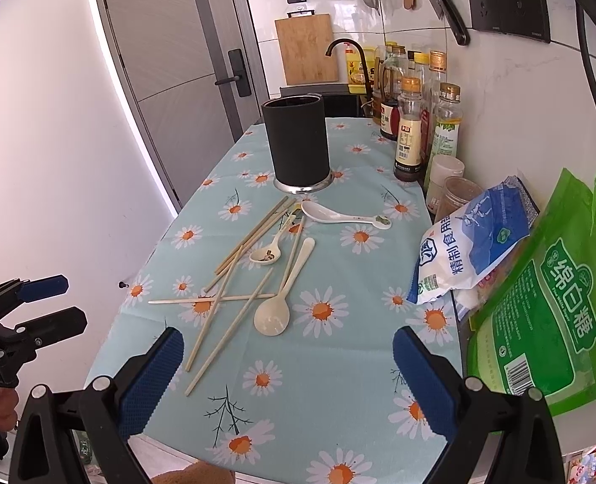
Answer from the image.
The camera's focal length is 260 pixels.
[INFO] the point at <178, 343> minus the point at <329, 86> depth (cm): -99
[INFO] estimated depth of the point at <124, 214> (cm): 141
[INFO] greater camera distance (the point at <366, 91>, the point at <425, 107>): point at <366, 91>
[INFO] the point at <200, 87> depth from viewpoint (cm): 120
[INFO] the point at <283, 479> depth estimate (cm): 16
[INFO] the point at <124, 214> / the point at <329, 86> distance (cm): 144
